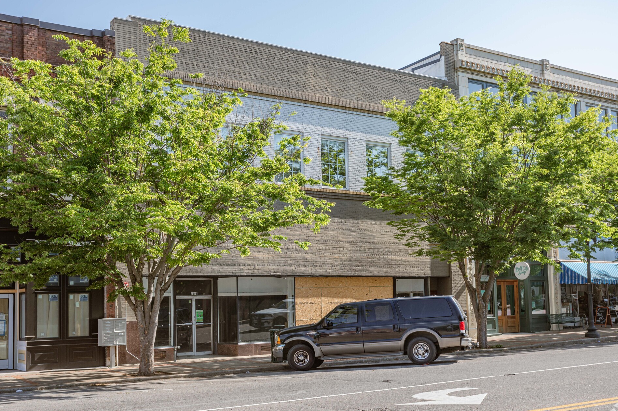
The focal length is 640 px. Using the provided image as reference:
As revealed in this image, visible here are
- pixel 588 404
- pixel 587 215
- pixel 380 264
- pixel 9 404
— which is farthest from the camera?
pixel 380 264

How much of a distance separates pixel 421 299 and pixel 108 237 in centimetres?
803

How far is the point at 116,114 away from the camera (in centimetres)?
1373

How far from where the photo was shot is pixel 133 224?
13.1 meters

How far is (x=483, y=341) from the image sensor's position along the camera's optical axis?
21.3 metres

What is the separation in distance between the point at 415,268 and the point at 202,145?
39.6ft

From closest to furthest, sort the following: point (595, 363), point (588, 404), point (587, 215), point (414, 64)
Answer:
point (588, 404) < point (595, 363) < point (587, 215) < point (414, 64)

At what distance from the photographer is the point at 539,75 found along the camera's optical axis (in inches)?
1208

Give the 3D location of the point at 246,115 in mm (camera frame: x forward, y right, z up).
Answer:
(21416, -2091, 2999)

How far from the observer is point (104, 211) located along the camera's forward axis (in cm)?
1305

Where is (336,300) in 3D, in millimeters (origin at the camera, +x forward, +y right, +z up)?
(22934, 960, -3381)

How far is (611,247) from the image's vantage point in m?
25.7

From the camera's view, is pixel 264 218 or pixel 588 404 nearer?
pixel 588 404

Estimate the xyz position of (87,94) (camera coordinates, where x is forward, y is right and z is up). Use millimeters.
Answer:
(14520, -5005, 2510)

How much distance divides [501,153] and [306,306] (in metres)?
8.26

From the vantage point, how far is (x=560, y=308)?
29.9m

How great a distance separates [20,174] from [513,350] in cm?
1570

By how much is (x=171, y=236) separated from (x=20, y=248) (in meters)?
3.63

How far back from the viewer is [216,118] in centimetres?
1566

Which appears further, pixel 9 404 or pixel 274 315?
pixel 274 315

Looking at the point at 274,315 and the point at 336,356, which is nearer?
the point at 336,356

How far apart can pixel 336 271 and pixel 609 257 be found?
17.0 meters

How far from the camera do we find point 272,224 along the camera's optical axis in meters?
15.5
